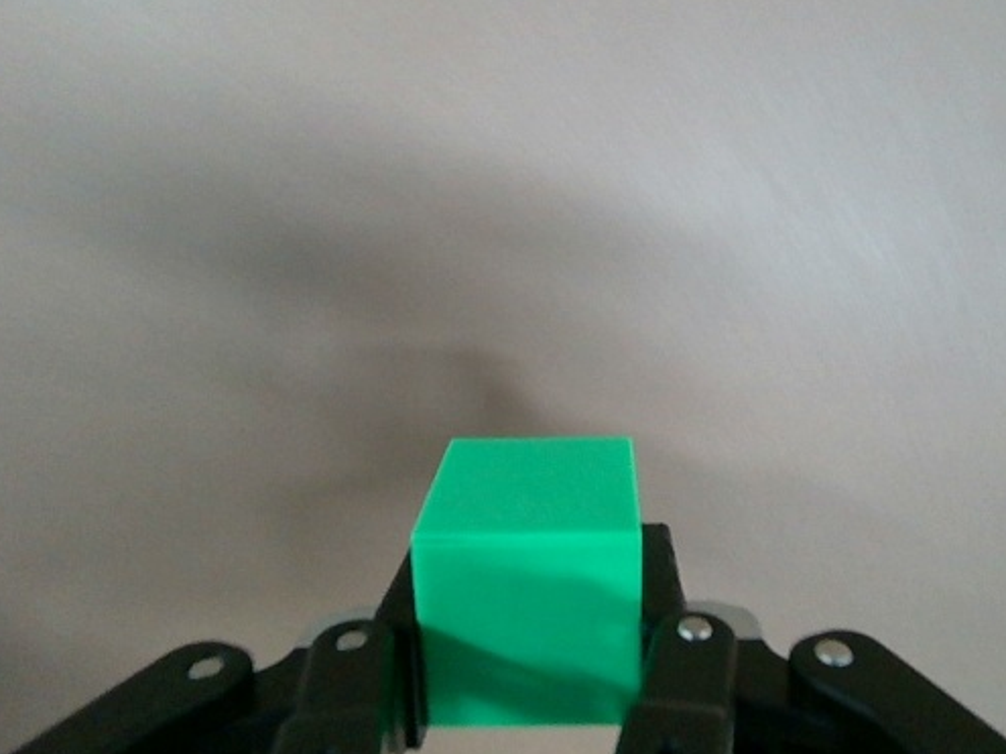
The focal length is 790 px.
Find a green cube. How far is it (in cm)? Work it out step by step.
Position in the image: (529, 537)
Edges: (526, 440), (526, 724)
Apparent size = 724 − 440 = 284 px
Actual size ≈ 4.7 cm
Depth = focal length × actual size ÷ apparent size = 790 × 4.7 ÷ 284 = 13.1 cm
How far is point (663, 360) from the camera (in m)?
0.221
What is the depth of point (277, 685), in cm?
11.3
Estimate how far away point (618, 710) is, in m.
0.122
